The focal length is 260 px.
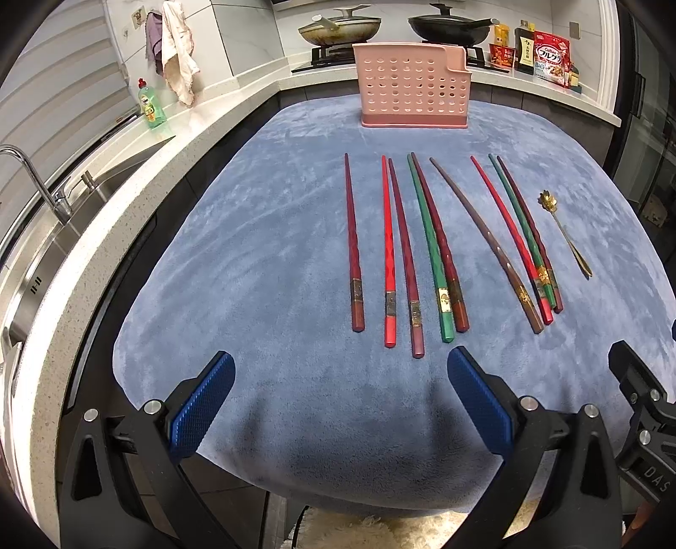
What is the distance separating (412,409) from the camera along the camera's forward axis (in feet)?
0.445

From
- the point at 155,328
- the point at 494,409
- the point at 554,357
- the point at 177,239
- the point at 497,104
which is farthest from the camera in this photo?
the point at 497,104

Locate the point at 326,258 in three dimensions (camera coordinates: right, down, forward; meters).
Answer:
(-0.010, -0.013, 0.214)

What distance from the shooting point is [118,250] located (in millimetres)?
233

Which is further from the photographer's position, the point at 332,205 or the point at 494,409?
the point at 332,205

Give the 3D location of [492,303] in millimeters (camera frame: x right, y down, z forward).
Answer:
(113, 21, 168)

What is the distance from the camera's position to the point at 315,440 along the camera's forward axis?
132mm

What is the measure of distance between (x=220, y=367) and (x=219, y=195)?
0.279 m

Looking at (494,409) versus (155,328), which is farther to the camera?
(155,328)

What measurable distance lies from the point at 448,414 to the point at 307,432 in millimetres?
86

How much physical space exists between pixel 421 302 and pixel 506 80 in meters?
0.827

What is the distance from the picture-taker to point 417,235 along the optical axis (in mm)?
216

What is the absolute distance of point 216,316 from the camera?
19.5 cm

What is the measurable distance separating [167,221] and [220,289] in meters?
0.219

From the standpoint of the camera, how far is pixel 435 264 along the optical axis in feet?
0.623

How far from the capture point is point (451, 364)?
0.109 metres

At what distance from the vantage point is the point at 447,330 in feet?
0.518
